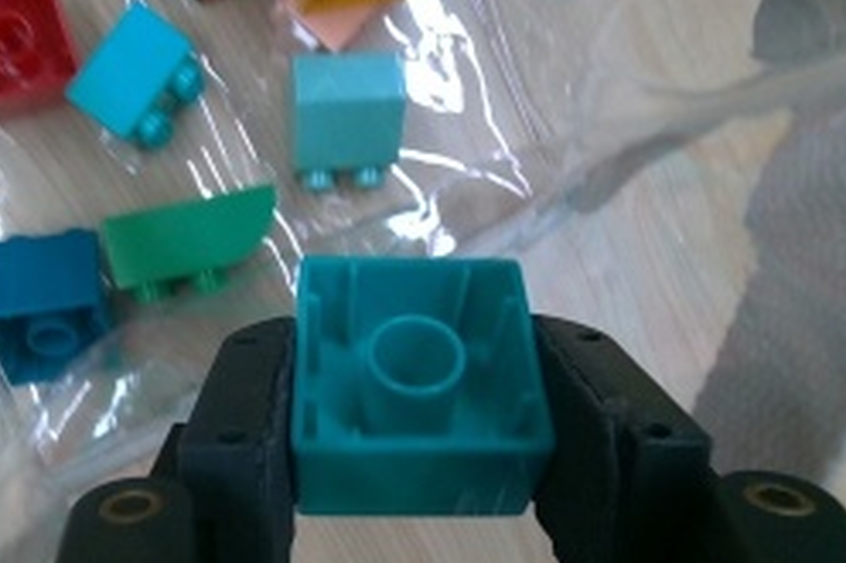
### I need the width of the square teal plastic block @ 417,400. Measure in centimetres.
around 3.0cm

